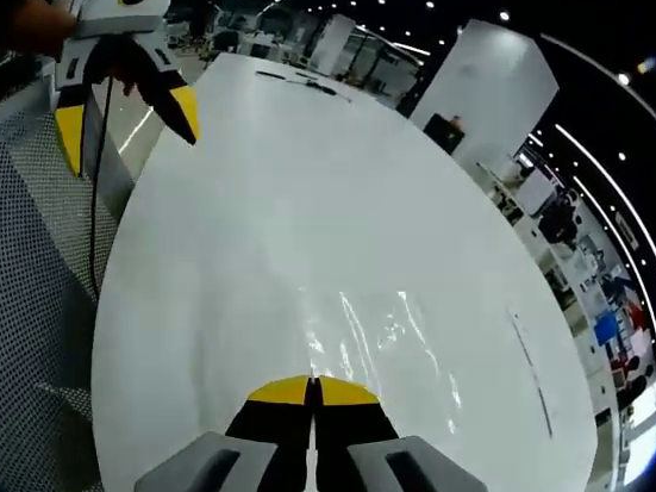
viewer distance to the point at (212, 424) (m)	0.12
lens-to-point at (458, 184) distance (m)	0.83
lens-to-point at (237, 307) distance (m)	0.18
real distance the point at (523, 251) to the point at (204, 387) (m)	1.06
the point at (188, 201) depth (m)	0.23
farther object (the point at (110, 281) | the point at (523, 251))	point at (523, 251)
